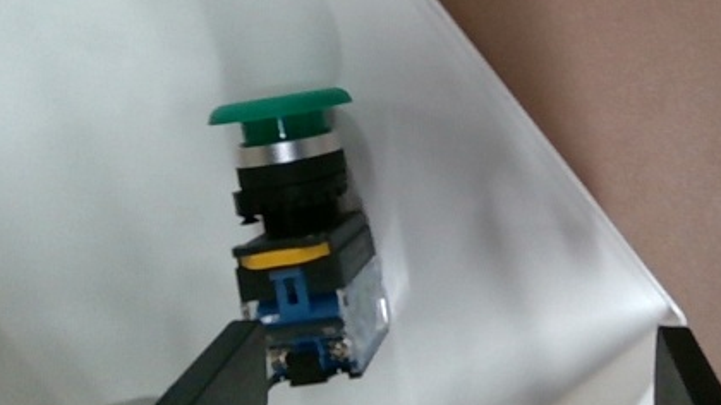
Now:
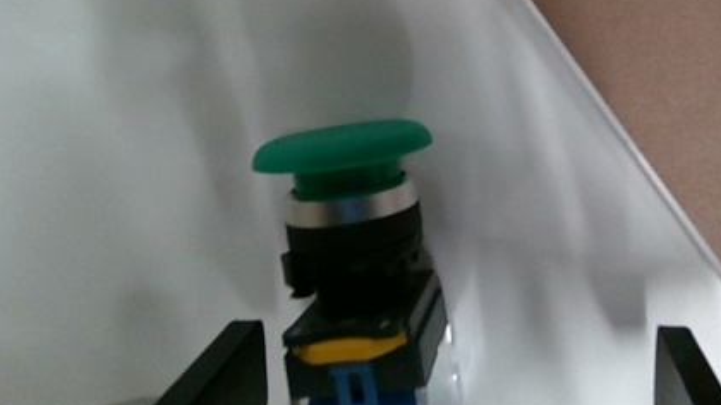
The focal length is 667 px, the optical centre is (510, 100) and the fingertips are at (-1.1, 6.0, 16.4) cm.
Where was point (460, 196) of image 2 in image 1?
[383, 150]
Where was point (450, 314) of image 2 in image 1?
[377, 248]
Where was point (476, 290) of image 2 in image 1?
[398, 228]
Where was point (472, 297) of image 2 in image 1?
[395, 235]
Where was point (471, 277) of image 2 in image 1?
[393, 217]
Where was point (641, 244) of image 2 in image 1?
[540, 197]
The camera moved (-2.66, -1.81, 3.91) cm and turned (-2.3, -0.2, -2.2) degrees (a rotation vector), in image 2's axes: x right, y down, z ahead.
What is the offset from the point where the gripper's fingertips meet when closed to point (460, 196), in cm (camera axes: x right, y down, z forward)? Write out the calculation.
In image 1: (383, 150)
Lens distortion: small
Without the rotation = (383, 150) rotated by (2.3, 0.2, 2.2) degrees = (384, 118)
Parallax in y = 118 - 196 = -78 px
Pixels from centre = 118 - 100 = 18 px
Depth = (focal length · move down - pixels from centre · move ahead) / parallax = (667 · (-1.81) - 18 · 3.91) / (-78) = (-1207.27 - 70.38) / (-78) = -1277.65 / (-78) = 16.4 cm
Right of the camera = (x - centre x) · depth / focal length = (460 - 510) · 16.4 / 667 = -1.2 cm
Down from the camera = (y - centre y) · depth / focal length = (196 - 100) · 16.4 / 667 = 2.4 cm
From the fingertips = (right, down, depth) - fingertips = (-1.2, 2.4, 16.4) - (-1.1, 6.0, 16.4) = (-0.1, -3.6, 0.0) cm
Would the fingertips close on that exact spot? no
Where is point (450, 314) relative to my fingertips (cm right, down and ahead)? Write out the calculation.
In image 1: (377, 248)
Lens distortion: small
Without the rotation = (377, 248) rotated by (2.3, 0.2, 2.2) degrees = (375, 215)
Parallax in y = 215 - 314 = -99 px
Pixels from centre = 215 - 100 = 115 px
Depth = (focal length · move down - pixels from centre · move ahead) / parallax = (667 · (-1.81) - 115 · 3.91) / (-99) = (-1207.27 - 449.65) / (-99) = -1656.92 / (-99) = 16.7 cm
Right of the camera = (x - centre x) · depth / focal length = (450 - 510) · 16.7 / 667 = -1.5 cm
Down from the camera = (y - centre y) · depth / focal length = (314 - 100) · 16.7 / 667 = 5.4 cm
From the fingertips = (right, down, depth) - fingertips = (-1.5, 5.4, 16.7) - (-1.1, 6.0, 16.4) = (-0.4, -0.6, 0.3) cm
Would the fingertips close on that exact spot? yes
